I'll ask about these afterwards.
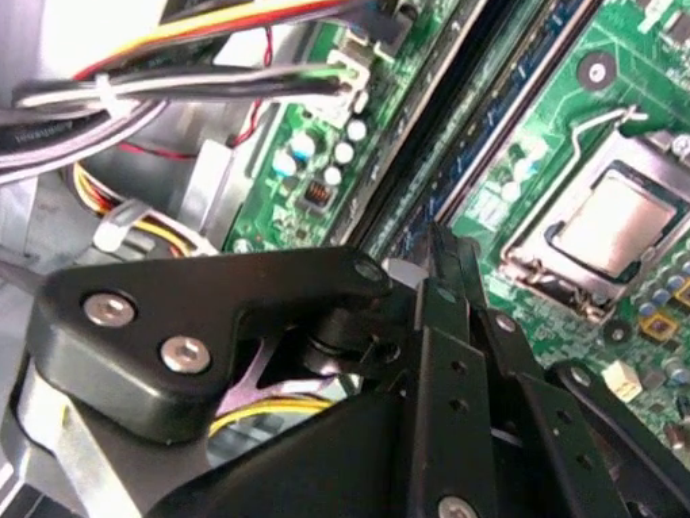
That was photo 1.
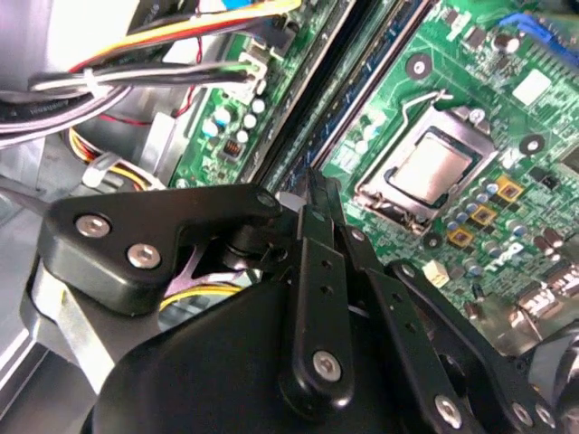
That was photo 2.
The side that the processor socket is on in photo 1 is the right.
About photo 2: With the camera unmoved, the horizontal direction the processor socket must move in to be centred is left.
